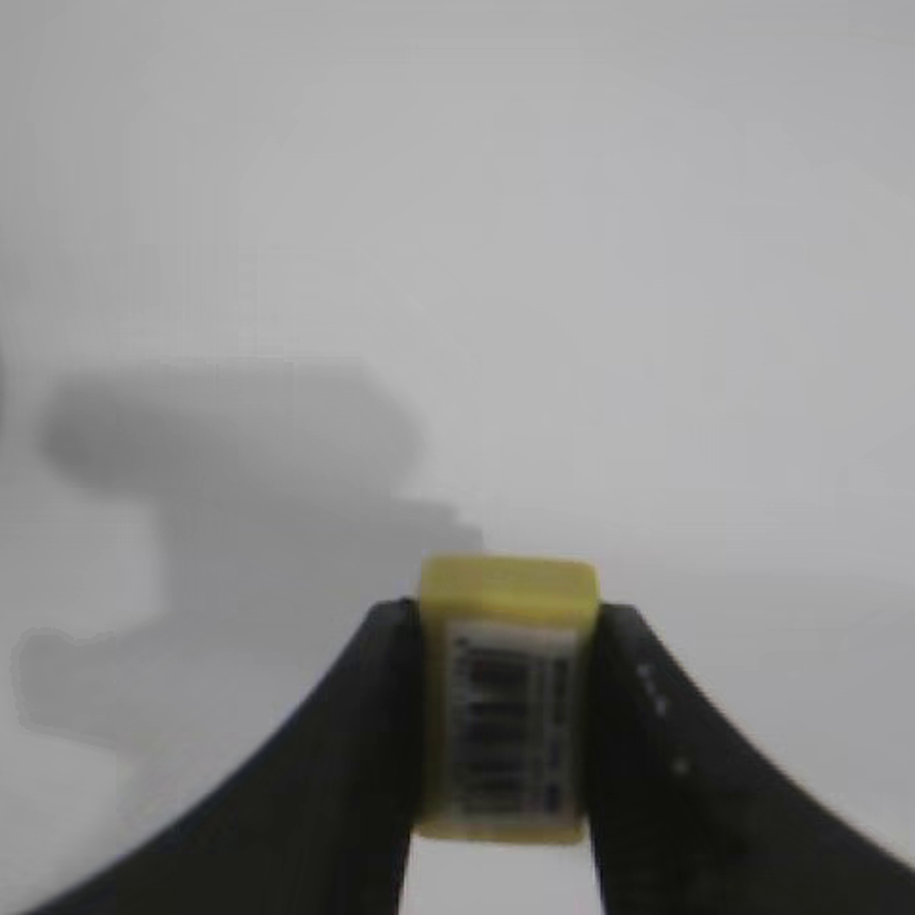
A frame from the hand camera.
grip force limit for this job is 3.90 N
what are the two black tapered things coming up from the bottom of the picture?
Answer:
gripper fingers
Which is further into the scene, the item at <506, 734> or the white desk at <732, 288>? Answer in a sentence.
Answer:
The white desk lies farther out.
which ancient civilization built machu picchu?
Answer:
machu picchu was built by the inca in the 15th century.
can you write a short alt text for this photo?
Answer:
a small yellow block with a barcode label is held between two black gripper fingers over a pale surface.
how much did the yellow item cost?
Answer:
i can't tell its price from the photo.
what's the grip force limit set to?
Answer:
3.90 N
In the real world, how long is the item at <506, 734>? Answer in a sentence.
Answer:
My estimate is 0.034 m.
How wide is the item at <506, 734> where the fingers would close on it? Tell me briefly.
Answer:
About 0.018 m.
